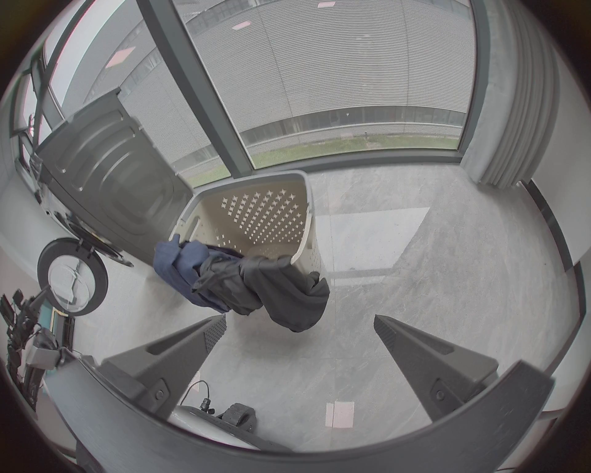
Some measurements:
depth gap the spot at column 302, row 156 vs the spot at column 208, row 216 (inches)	17
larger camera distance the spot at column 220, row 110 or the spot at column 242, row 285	spot at column 220, row 110
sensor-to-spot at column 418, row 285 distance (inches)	18
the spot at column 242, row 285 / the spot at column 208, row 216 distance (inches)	13
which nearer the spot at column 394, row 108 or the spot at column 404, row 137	spot at column 394, row 108
